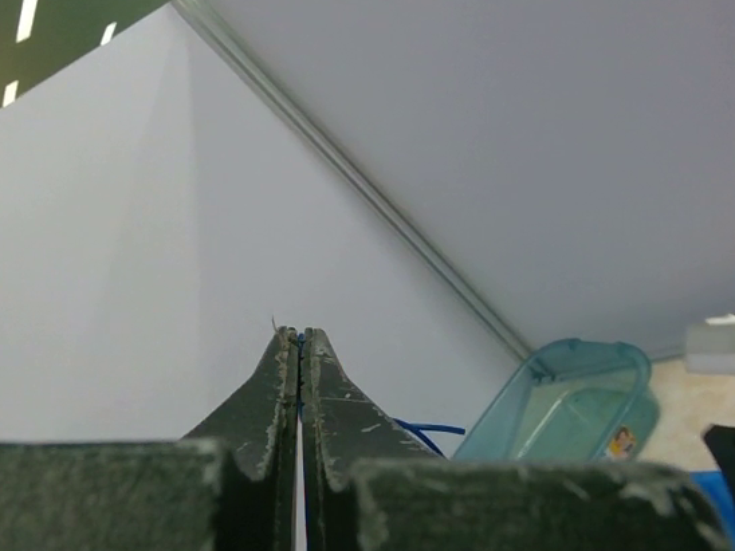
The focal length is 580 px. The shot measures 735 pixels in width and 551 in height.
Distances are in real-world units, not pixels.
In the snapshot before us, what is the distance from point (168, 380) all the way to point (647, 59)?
71.3 centimetres

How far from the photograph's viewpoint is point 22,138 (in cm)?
71.4

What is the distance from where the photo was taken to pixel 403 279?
1.045 meters

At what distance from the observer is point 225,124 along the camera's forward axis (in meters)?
0.913

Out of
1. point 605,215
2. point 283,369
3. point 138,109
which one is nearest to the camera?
point 283,369

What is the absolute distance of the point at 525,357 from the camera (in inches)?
45.36

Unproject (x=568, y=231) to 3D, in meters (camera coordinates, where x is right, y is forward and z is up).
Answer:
(0.306, 0.934, 0.069)

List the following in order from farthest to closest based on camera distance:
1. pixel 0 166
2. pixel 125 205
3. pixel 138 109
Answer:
pixel 138 109, pixel 125 205, pixel 0 166

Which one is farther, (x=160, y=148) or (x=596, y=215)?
(x=596, y=215)

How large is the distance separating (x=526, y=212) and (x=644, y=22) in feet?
1.057

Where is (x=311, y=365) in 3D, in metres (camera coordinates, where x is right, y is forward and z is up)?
(-0.011, 0.115, -0.018)

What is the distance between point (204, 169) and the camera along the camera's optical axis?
2.841ft

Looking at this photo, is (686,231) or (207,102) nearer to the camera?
(686,231)

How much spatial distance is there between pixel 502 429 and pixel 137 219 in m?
0.689

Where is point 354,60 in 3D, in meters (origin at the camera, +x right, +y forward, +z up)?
(-0.022, 0.893, 0.331)

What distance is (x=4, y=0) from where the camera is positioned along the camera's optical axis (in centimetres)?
238.2

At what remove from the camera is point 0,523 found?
0.030 meters

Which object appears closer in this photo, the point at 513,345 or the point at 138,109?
the point at 138,109

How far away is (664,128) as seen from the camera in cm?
76.9

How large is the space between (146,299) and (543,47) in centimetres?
61.4

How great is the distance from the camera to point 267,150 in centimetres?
94.7

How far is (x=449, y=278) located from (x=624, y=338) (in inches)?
12.04

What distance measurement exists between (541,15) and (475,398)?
0.634 metres
